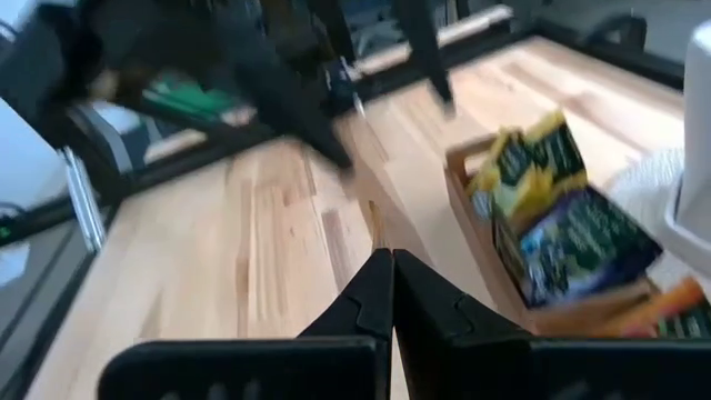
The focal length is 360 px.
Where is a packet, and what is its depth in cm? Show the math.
Pixel: (589, 251)
Endpoints: (530, 306), (623, 213)
Size in pixels = sqrt((623 - 530)^2 + (306 - 213)^2) = 132 px
Actual size: about 8.0 cm
Distance from the camera = focal length * actual size / size in pixels = 360 * 8.0 / 132 = 21.8 cm
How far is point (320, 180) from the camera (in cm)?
45.9
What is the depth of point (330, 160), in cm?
12.7
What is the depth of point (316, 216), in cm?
41.1
